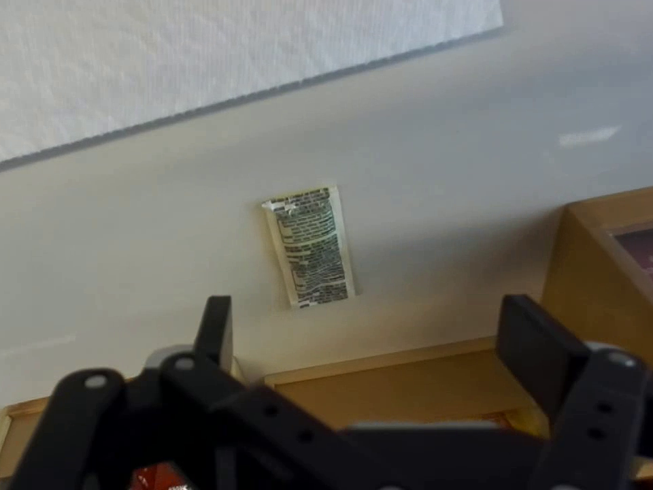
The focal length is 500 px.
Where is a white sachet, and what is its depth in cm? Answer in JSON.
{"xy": [310, 248], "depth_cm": 25.8}
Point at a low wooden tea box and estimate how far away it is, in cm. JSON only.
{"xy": [592, 292], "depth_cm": 24.3}
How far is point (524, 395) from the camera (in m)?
0.29
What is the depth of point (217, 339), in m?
0.13
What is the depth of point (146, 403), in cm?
11.1
